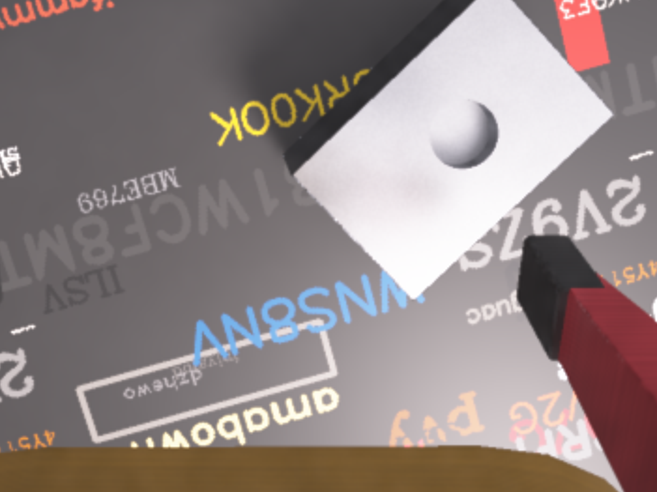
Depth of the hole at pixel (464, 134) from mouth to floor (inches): 0.3 inches
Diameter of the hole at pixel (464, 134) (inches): 0.7 inches
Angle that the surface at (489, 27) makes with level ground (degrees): 0°
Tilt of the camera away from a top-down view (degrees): 14°
